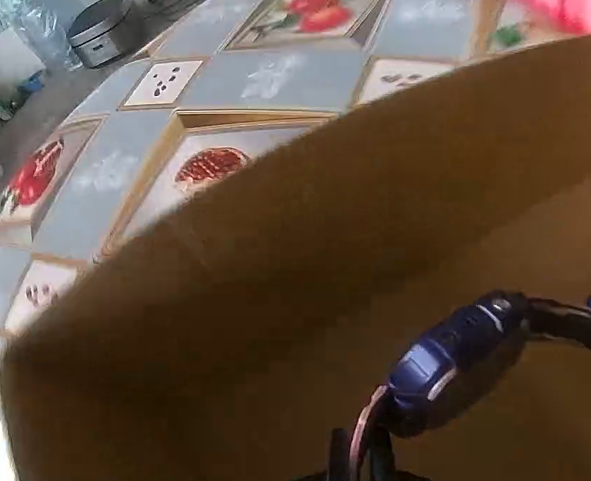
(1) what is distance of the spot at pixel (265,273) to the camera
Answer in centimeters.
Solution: 15.9
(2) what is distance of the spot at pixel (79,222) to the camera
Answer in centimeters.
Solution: 29.5
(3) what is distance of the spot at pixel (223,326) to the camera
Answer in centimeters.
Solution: 16.7
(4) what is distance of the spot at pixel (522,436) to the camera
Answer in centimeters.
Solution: 15.5
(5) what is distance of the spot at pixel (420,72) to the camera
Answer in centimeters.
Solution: 28.8
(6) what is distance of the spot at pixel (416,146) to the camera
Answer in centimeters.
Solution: 14.6
